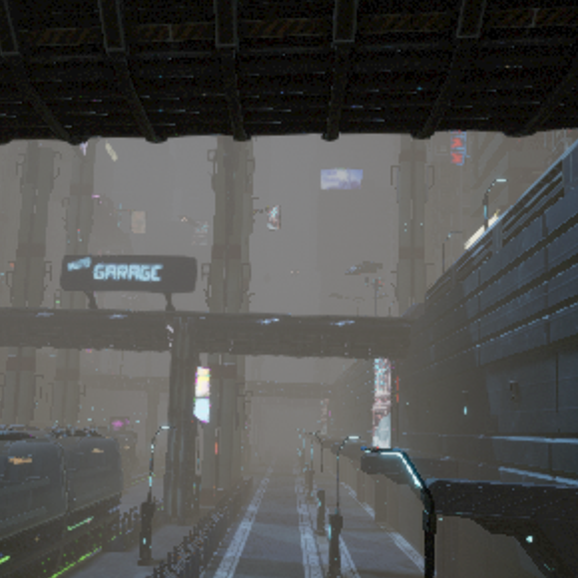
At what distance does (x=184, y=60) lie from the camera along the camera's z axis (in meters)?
7.97

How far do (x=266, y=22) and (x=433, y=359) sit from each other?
81.7 ft

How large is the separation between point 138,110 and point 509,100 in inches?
189

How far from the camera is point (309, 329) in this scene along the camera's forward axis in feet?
120

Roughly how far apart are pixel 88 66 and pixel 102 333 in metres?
30.4

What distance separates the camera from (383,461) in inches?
1003

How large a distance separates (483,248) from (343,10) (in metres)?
19.3

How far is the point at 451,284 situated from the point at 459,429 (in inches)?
267

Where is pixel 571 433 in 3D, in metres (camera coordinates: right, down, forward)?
(6.88, 3.67, 16.86)

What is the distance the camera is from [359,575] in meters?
26.1

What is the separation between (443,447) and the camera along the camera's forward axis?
2793cm

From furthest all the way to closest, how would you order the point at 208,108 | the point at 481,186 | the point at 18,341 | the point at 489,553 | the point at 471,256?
the point at 481,186 > the point at 18,341 > the point at 471,256 > the point at 489,553 > the point at 208,108

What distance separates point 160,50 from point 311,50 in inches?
71.3

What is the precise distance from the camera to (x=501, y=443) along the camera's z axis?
2064 cm

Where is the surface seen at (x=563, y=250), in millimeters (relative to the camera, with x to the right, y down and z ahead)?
(6568, -868, 16964)

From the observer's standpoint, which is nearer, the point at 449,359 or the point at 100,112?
the point at 100,112

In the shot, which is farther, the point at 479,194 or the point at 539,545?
the point at 479,194

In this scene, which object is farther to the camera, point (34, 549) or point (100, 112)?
point (34, 549)

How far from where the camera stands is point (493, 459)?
21.3 metres

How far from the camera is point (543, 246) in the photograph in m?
18.7

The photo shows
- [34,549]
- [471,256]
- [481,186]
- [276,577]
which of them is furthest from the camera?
[481,186]

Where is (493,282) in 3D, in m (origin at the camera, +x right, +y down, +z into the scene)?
(6.72, -0.13, 22.91)

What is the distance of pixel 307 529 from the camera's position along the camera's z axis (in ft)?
122
